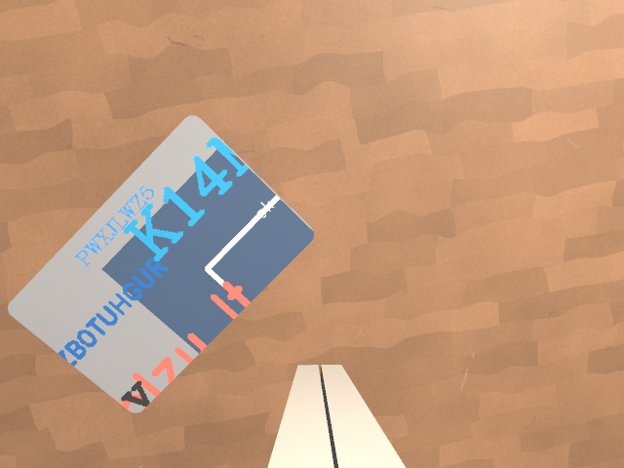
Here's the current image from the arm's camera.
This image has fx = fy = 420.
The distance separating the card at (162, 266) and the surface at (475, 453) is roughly 12.8 cm.
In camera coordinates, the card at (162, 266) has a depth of 13.2 cm.
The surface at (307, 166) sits 13.1 cm from the camera.
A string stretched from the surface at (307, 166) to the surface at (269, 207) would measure 1.8 cm.
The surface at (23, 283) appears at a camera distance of 13.0 cm.
